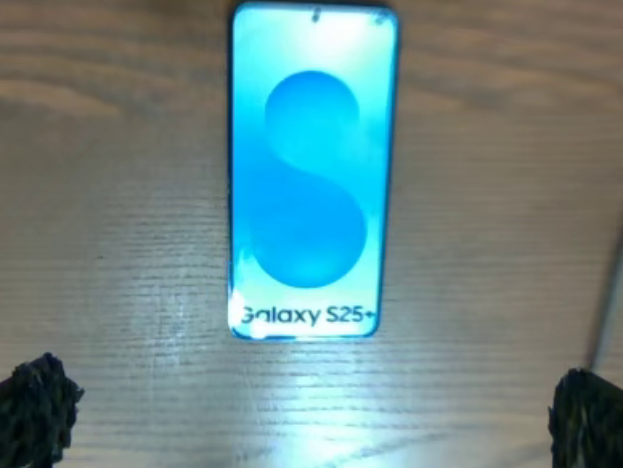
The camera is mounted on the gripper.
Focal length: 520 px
How wide does the hand have to open to take the phone at (x=313, y=49)?
7.4 cm
Report the longest visible dimension of the phone at (x=313, y=49).
15.8 cm
